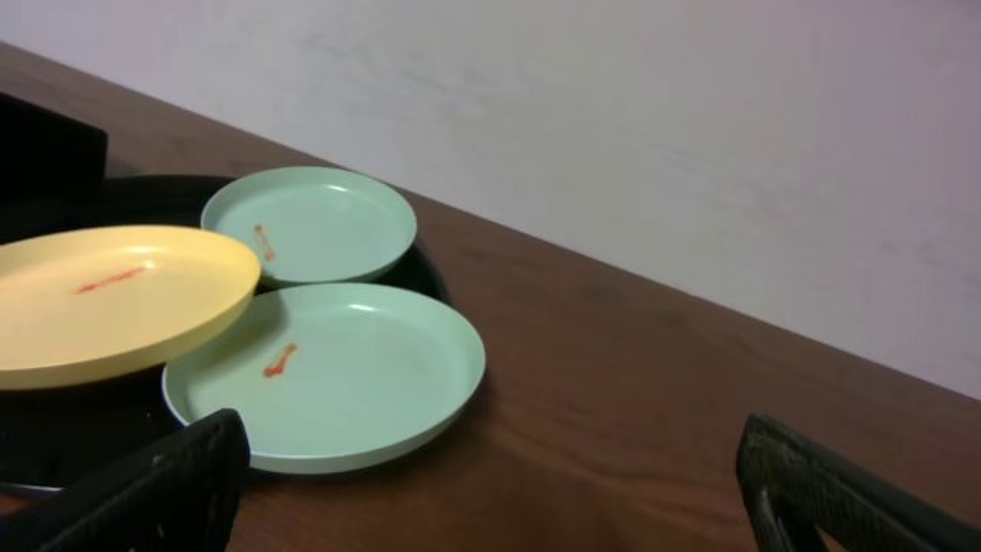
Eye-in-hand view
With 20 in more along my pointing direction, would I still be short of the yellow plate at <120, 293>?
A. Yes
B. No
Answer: B.
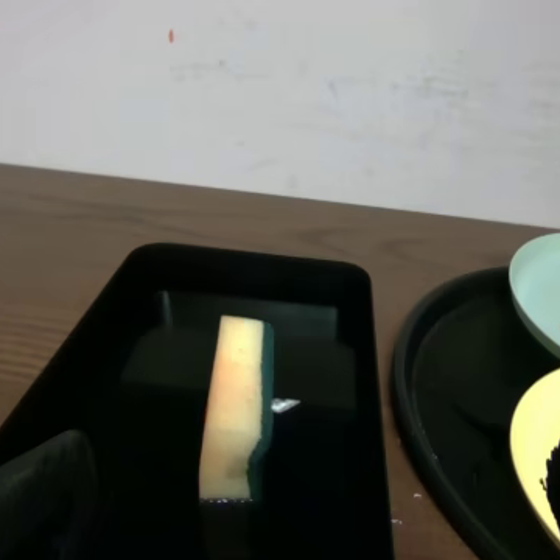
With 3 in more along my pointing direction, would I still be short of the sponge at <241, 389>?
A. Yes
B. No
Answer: A.
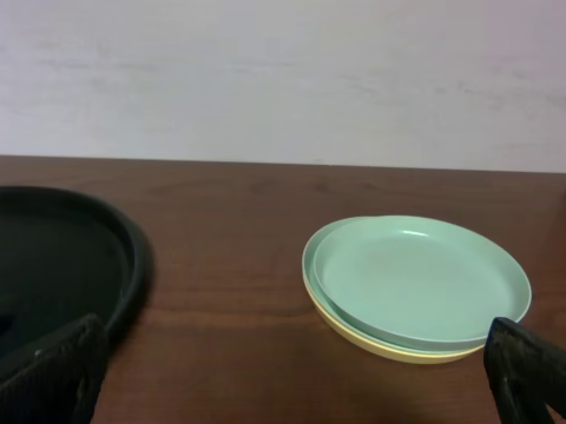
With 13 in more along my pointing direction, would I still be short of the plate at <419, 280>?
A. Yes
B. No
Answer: B.
